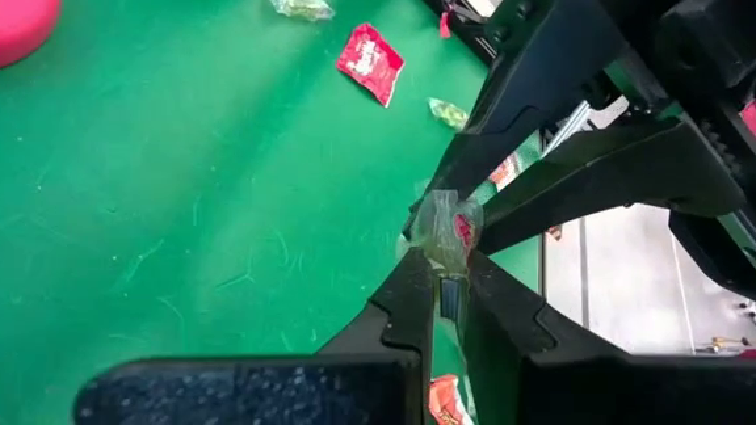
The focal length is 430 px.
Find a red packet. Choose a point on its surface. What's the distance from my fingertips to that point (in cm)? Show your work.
Where the fingertips would meet: pixel (446, 267), depth ≈ 11.0 cm
Red packet: pixel (369, 62), depth ≈ 47.6 cm
Ahead = object depth - fingertip depth = 47.6 - 11.0 = 36.6 cm
Right of the fingertips ≈ -5.2 cm
Down from the fingertips ≈ -16.5 cm
Distance = √(ahead² + right² + down²) = √(36.6² + (-5.2)² + (-16.5)²) = 40.5 cm
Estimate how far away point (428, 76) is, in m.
0.561
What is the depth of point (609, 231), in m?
2.978
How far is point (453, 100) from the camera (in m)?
0.582
